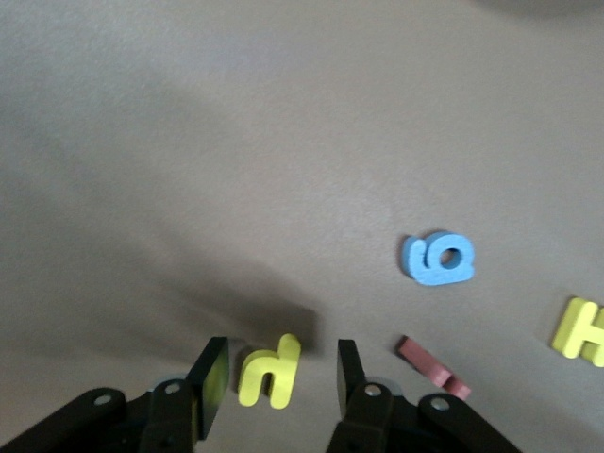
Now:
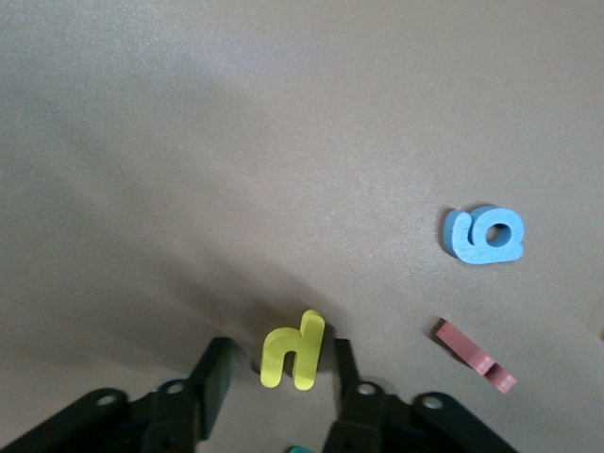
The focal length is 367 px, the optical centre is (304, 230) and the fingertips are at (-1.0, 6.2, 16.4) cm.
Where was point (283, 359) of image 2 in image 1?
[261, 380]
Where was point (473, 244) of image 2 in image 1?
[428, 268]
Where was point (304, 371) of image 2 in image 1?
[280, 391]
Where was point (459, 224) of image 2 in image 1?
[415, 250]
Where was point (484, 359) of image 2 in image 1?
[441, 372]
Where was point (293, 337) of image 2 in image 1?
[270, 359]
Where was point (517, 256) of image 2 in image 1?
[469, 276]
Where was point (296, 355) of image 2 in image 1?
[273, 376]
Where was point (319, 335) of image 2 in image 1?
[295, 357]
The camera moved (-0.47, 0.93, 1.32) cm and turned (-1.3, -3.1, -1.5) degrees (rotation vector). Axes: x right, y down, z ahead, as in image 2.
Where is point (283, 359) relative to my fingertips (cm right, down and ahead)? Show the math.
Match in image 1: (261, 380)
Lens distortion: small
Corrected for the turn = (261, 380) rotated by (1.3, 3.1, 1.5) degrees = (278, 369)
Parallax in y = 369 - 359 = 10 px
Pixels from centre = 369 - 230 = 139 px
Depth = (focal length · move down - pixels from centre · move ahead) / parallax = (367 · 0.93 - 139 · 1.32) / 10 = (341.31 - 183.48) / 10 = 157.83 / 10 = 15.8 cm
Right of the camera = (x - centre x) · depth / focal length = (283 - 304) · 15.8 / 367 = -0.9 cm
Down from the camera = (y - centre y) · depth / focal length = (359 - 230) · 15.8 / 367 = 5.6 cm
From the fingertips = (right, down, depth) - fingertips = (-0.9, 5.6, 15.8) - (-1.0, 6.2, 16.4) = (0.1, -0.6, -0.6) cm
Would closing now pinch that exact spot? yes
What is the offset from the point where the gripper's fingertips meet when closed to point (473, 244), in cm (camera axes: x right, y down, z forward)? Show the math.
Match in image 1: (428, 268)
Lens distortion: small
Corrected for the turn = (428, 268) rotated by (1.3, 3.1, 1.5) degrees = (449, 264)
Parallax in x = 449 - 473 = -24 px
Pixels from centre = 449 - 304 = 145 px
Depth = (focal length · move right - pixels from centre · move ahead) / parallax = (367 · (-0.47) - 145 · 1.32) / (-24) = (-172.49 - 191.4) / (-24) = -363.89 / (-24) = 15.2 cm
Right of the camera = (x - centre x) · depth / focal length = (473 - 304) · 15.2 / 367 = 7.0 cm
Down from the camera = (y - centre y) · depth / focal length = (244 - 230) · 15.2 / 367 = 0.6 cm
From the fingertips = (right, down, depth) - fingertips = (7.0, 0.6, 15.2) - (-1.0, 6.2, 16.4) = (8.0, -5.6, -1.2) cm
Would closing now pinch that exact spot? no
